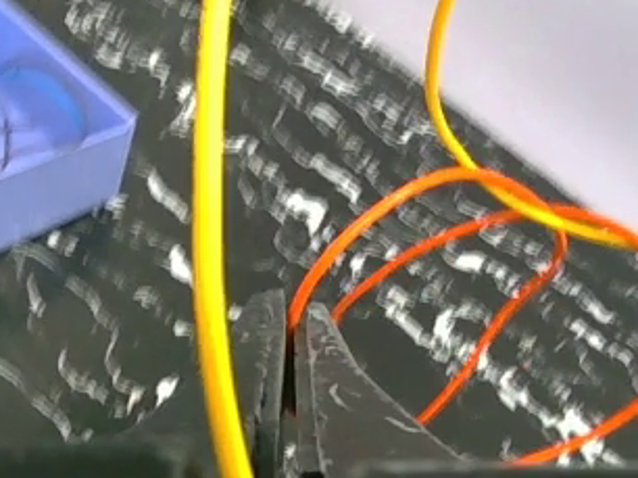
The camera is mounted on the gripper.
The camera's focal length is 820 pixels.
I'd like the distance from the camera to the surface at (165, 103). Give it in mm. 670
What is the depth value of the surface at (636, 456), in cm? 57.7
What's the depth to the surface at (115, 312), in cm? 51.1
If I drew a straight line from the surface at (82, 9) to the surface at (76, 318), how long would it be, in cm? 34.6
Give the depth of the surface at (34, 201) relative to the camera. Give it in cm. 49.9
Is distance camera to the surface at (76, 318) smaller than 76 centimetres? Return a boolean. True
